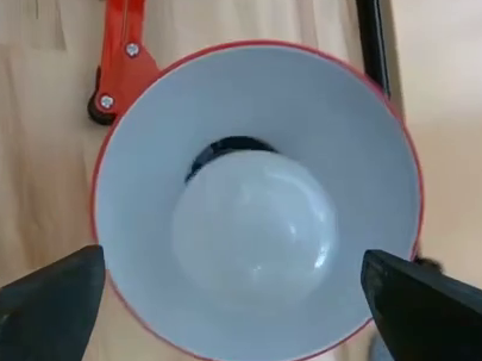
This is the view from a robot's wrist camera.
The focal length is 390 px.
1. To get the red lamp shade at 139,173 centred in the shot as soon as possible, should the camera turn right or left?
left
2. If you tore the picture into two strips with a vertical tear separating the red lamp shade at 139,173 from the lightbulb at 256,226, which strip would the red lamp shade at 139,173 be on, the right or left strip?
left
